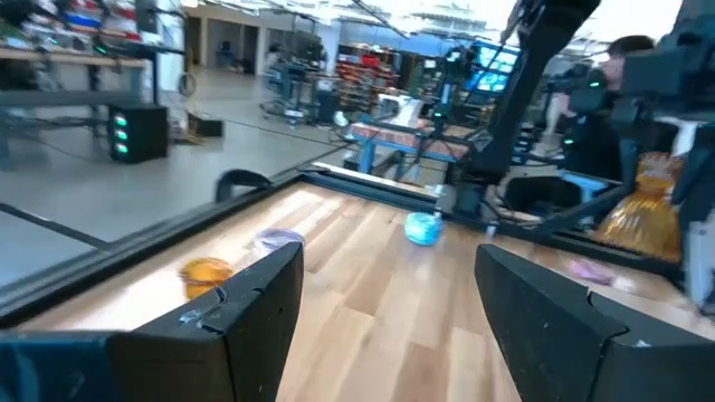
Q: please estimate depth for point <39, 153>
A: 119.3 inches
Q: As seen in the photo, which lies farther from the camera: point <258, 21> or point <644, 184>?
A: point <258, 21>
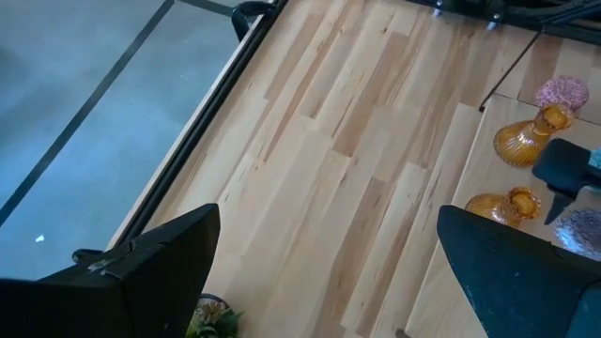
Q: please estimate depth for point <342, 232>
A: 19.1 inches
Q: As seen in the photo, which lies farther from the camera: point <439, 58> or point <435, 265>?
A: point <439, 58>
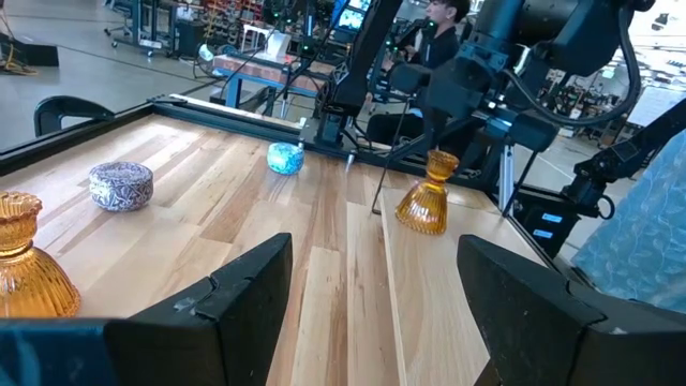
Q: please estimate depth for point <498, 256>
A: 3.4 inches
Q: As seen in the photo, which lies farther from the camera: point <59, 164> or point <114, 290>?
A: point <59, 164>
